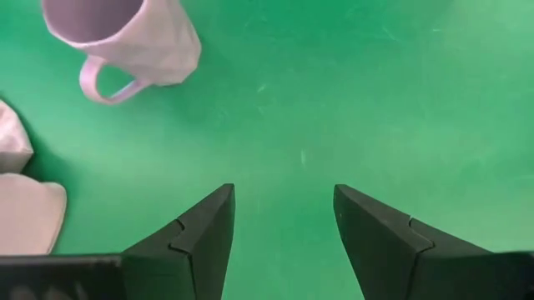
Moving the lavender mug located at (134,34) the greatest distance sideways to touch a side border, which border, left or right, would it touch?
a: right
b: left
a
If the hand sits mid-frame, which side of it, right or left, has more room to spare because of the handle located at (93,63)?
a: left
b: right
b
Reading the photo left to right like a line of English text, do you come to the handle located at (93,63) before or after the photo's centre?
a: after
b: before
b
